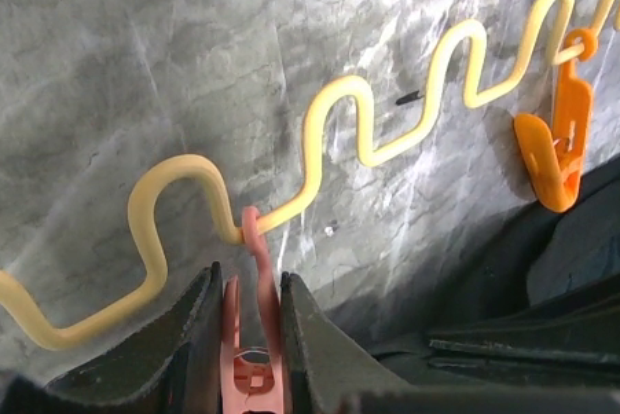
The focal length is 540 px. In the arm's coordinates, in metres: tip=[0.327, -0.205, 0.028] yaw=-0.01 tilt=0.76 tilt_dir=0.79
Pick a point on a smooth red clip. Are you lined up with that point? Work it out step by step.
Smooth red clip: pixel (252, 387)
Going straight down, the gripper lands at: (224, 260)
Gap right in the picture ≈ -0.005 m (as if seen from straight overhead; perspective puts the point's pixel right of the landing spot)
Gap up in the picture ≈ -0.030 m
Picture right, in the arm's axes = (cos(yaw), sin(yaw)) = (cos(-0.01), sin(-0.01)) = (1.000, -0.010)
Picture up, in the arm's axes = (-sin(yaw), cos(yaw)) = (0.010, 1.000)
Move = gap right * picture right + gap up * picture up = -0.005 * (1.000, -0.010) + (-0.030) * (0.010, 1.000) = (-0.005, -0.030) m
Target = tip + move = (0.327, -0.205) + (-0.005, -0.030) = (0.322, -0.235) m
Length of the move = sqrt((-0.005)^2 + (-0.030)^2) = 0.030 m
Lined up (within 0.02 m)? 0.030 >= 0.02, so no
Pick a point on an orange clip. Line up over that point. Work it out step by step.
Orange clip: pixel (554, 153)
Going straight down, the gripper lands at: (224, 260)
Gap right in the picture ≈ 0.141 m
Gap up in the picture ≈ 0.018 m
Picture right, in the arm's axes = (cos(yaw), sin(yaw)) = (cos(-0.01), sin(-0.01)) = (1.000, -0.010)
Picture up, in the arm's axes = (-sin(yaw), cos(yaw)) = (0.010, 1.000)
Move = gap right * picture right + gap up * picture up = 0.141 * (1.000, -0.010) + 0.018 * (0.010, 1.000) = (0.141, 0.017) m
Target = tip + move = (0.327, -0.205) + (0.141, 0.017) = (0.468, -0.188) m
Length of the move = sqrt(0.141^2 + 0.017^2) = 0.142 m
Lined up before the move (within 0.02 m)? 0.142 >= 0.02, so no
